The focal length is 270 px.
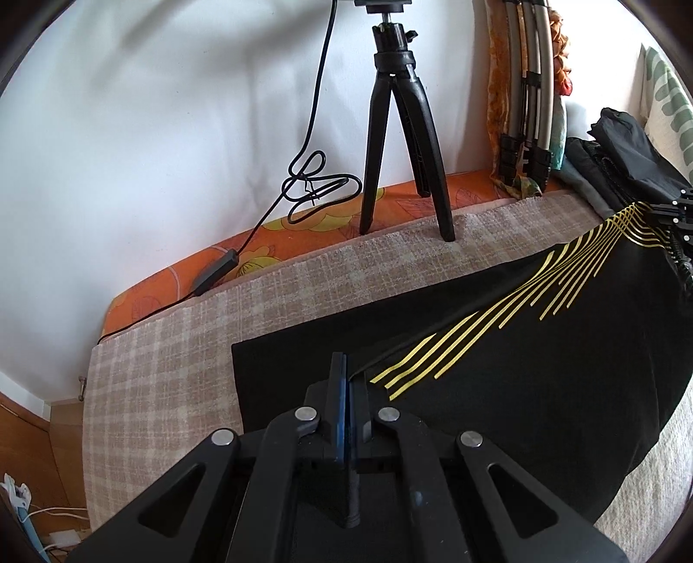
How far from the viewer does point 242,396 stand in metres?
0.178

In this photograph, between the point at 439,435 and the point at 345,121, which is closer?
the point at 439,435

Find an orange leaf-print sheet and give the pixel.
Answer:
(243,256)

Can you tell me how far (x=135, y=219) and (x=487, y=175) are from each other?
0.474 meters

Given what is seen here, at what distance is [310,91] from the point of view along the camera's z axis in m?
0.210

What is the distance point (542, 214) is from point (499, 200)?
0.059 meters

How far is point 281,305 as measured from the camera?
229mm

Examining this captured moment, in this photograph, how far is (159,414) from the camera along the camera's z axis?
18.4 cm

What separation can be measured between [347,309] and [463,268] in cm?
10.8

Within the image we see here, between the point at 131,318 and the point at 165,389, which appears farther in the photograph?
the point at 131,318

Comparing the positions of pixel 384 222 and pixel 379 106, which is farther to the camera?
pixel 384 222

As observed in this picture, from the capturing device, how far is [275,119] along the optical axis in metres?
0.225

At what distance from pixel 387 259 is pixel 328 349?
0.099m

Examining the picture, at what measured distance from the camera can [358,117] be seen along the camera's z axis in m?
0.241

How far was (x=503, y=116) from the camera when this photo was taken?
230 millimetres

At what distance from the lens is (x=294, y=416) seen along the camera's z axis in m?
0.077

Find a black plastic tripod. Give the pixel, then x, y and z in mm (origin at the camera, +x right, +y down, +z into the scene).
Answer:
[424,127], at (62, -129, 173)

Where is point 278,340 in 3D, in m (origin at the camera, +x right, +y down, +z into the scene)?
(-0.051, 0.037, 0.198)

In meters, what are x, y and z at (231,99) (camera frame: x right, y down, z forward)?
(-0.112, -0.190, 0.193)

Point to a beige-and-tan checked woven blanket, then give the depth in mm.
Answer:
(182, 346), 224 mm
